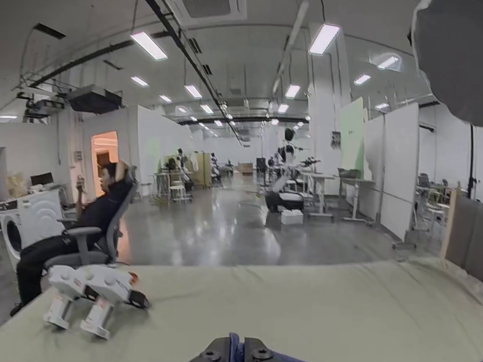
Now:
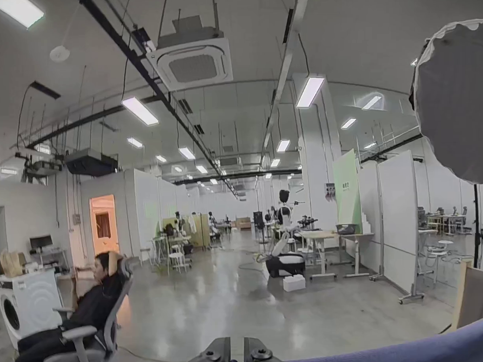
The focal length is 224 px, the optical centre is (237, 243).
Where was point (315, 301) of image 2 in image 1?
[311, 234]
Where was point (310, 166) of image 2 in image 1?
[318, 113]
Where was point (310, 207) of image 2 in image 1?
[314, 153]
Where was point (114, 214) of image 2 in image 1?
[116, 151]
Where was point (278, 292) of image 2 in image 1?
[276, 225]
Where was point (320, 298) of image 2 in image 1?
[316, 232]
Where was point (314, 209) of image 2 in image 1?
[317, 155]
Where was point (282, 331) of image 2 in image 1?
[277, 255]
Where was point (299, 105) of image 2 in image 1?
[312, 51]
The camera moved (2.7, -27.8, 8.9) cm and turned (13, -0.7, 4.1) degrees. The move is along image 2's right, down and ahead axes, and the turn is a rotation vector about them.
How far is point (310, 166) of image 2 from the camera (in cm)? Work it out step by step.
Match in image 1: (318, 113)
Lens distortion: too large to triangulate
Depth: about 534.2 cm
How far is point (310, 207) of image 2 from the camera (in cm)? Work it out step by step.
Match in image 1: (314, 153)
Lens distortion: too large to triangulate
Depth: about 533.6 cm
